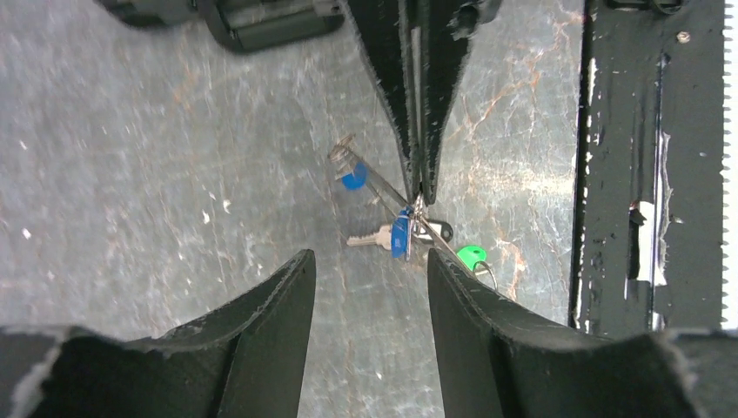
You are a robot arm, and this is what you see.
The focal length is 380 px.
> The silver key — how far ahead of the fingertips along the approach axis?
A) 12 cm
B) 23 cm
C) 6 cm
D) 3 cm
A)
